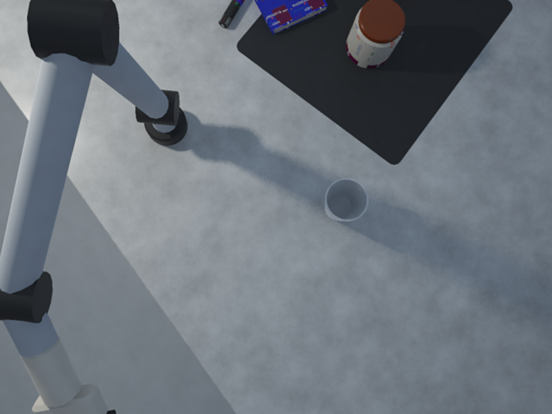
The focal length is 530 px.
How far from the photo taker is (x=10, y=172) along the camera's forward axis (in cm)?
173.5

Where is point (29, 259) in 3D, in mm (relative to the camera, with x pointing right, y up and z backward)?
(-261, -55, -560)

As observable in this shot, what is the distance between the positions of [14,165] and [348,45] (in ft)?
4.093

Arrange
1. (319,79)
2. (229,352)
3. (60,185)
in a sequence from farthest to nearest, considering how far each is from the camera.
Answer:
(319,79), (229,352), (60,185)

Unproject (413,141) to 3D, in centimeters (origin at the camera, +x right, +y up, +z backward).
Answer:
(26.6, 12.7, -102.2)

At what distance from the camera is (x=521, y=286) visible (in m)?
0.991

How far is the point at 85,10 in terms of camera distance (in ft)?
1.488

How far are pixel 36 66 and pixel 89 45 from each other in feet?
2.068

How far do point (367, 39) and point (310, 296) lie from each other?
473 mm

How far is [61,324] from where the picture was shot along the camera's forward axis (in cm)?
167.0

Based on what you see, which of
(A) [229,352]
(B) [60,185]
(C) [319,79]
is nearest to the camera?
(B) [60,185]

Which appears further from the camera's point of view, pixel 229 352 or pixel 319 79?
pixel 319 79

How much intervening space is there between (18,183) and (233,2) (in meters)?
0.645

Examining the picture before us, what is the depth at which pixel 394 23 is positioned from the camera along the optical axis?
0.932 m

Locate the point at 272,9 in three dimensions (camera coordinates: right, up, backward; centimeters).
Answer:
(-0.6, 38.5, -102.8)

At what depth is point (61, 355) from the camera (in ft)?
2.058

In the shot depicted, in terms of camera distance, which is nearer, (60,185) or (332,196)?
(60,185)

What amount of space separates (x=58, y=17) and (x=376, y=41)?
61.6 cm

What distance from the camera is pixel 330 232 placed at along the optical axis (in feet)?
3.235

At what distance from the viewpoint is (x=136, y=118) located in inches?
34.44

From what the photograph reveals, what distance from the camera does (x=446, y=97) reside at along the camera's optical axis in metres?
1.040

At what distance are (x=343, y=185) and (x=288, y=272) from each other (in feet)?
0.619
